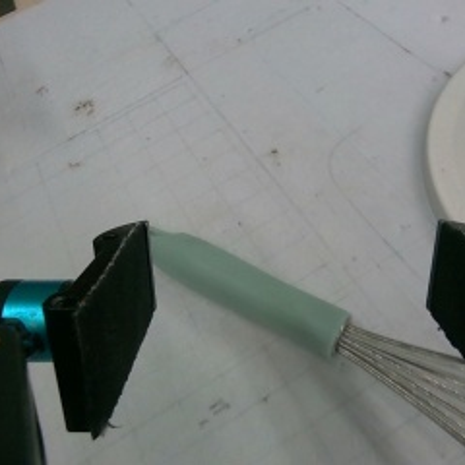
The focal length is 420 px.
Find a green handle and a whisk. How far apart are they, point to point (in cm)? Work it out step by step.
Green handle: at (225, 279), depth ≈ 20.8 cm
Whisk: at (431, 378), depth ≈ 17.8 cm
Difference across the image ≈ 9.7 cm
Depth difference = 20.8 - 17.8 = 3.0 cm
Distance = √(difference across the image² + depth difference²) = √(9.7² + 3.0²) = 10.2 cm
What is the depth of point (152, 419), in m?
0.194
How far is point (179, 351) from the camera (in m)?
0.207
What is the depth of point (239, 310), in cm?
20.6
